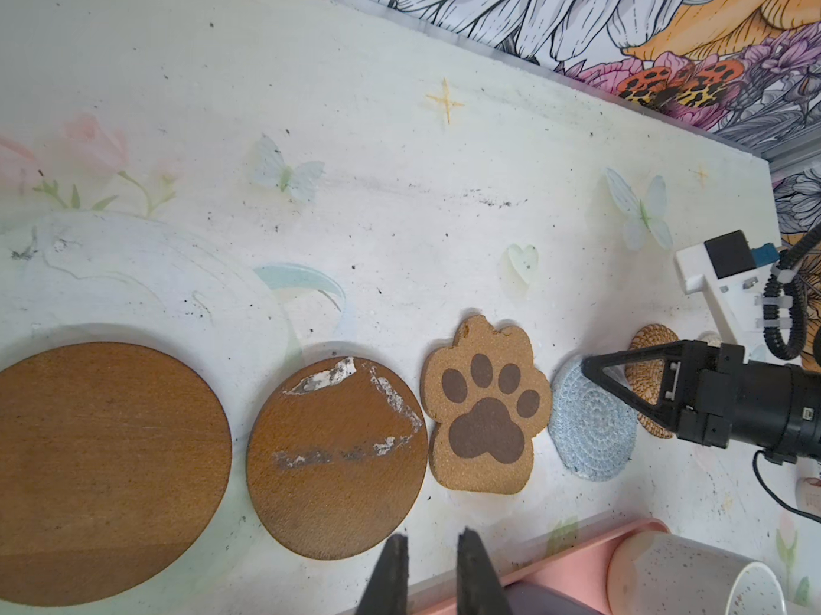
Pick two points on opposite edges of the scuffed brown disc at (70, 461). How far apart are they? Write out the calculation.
Actual size ≈ 10.9 cm
Edges: (20, 361), (132, 586)
Size in the image = √((132 - 20)² + (586 - 361)²) = 251 px
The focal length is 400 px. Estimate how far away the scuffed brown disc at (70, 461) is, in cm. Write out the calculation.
Distance from the camera = focal length × actual size / size in the image = 400 × 10.9 / 251 = 17.4 cm
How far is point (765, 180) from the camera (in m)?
0.595
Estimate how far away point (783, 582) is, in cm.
48.9
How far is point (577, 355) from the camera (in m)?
0.356
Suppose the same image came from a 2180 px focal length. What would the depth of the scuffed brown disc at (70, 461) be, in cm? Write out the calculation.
Distance from the camera = focal length × actual size / size in the image = 2180 × 10.9 / 251 = 94.7 cm
